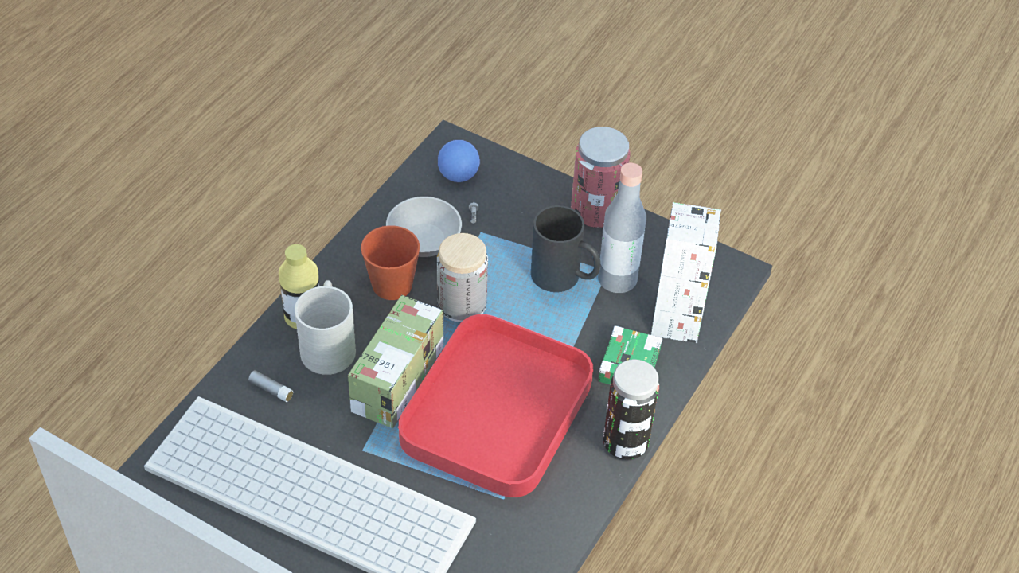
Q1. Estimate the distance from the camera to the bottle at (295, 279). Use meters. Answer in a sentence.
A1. That's 2.10 metres.

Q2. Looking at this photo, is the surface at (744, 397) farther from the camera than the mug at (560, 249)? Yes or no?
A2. yes

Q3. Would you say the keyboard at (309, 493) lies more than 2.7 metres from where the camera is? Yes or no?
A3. no

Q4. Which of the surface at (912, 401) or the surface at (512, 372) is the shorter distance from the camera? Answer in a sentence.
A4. The surface at (512, 372) is the nearer one.

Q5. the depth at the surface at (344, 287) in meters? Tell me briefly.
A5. 2.24 metres or so.

